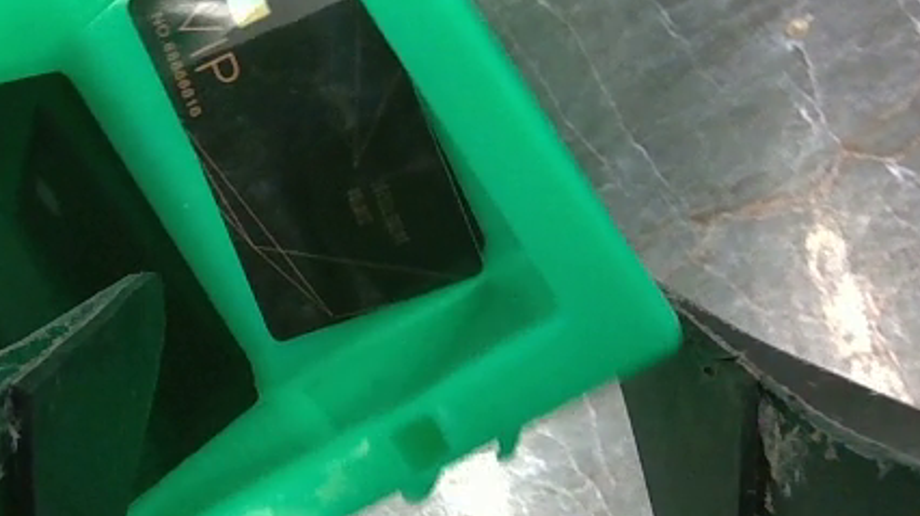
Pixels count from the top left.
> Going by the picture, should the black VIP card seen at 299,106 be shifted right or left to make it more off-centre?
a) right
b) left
b
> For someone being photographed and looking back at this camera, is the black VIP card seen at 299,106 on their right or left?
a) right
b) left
a
